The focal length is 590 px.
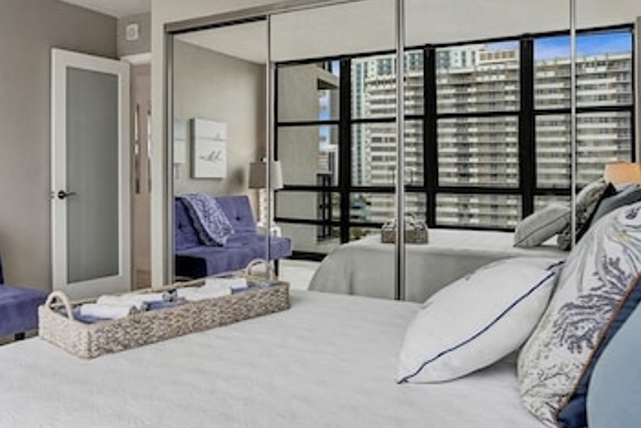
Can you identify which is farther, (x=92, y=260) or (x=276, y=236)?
(x=92, y=260)

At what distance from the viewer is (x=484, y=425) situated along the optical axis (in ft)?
4.04

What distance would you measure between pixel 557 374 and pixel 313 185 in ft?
8.25

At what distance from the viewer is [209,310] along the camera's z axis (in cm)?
183

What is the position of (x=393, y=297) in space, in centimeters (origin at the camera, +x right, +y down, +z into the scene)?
(38, 45, 342)

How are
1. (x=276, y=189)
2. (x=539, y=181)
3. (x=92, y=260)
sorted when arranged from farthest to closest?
(x=92, y=260)
(x=276, y=189)
(x=539, y=181)

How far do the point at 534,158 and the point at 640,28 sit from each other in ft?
2.36

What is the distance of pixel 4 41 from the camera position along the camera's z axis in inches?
157

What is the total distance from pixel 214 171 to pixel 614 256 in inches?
116

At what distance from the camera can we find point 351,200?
140 inches

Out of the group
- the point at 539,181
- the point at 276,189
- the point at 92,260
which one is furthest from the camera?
the point at 92,260

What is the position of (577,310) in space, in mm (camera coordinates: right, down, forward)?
(493, 183, 1289)

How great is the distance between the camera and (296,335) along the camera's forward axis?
176 centimetres

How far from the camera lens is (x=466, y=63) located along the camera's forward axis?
128 inches

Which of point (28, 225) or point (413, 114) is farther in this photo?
point (28, 225)

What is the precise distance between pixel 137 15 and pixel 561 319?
15.2ft

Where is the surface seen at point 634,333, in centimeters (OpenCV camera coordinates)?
(49, 19, 107)

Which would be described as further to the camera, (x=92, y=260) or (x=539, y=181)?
(x=92, y=260)

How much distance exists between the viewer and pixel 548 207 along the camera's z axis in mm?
3148

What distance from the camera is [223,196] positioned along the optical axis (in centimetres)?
395

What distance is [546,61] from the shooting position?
10.1 feet

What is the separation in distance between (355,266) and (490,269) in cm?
185

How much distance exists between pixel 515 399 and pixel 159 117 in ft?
10.6
